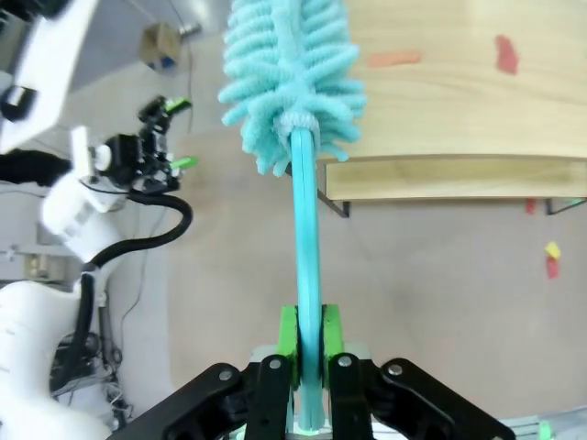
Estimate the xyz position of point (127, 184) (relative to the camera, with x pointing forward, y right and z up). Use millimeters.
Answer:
(502, -253, 72)

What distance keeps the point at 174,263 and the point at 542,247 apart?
0.76 m

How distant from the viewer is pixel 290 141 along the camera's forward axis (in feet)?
0.48

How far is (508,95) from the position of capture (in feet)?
0.71

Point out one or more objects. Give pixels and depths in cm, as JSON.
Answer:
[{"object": "teal duster", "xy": [292, 74], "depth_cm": 13.9}]

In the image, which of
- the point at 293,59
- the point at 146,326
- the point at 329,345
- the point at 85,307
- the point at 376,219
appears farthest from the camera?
the point at 146,326

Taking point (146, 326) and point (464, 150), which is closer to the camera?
point (464, 150)

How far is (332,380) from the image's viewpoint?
0.09m

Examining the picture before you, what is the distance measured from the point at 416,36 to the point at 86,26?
145.3 cm

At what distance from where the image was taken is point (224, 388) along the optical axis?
0.303 ft

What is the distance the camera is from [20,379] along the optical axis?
0.960ft

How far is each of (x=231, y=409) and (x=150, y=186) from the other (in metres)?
0.47

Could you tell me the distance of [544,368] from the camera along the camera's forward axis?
428 mm

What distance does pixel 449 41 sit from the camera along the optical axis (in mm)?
235

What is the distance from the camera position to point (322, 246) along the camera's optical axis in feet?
2.01

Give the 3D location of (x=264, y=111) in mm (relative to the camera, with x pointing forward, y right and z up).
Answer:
(142, -8, 52)

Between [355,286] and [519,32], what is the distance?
1.556 ft

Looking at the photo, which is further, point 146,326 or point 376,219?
point 146,326
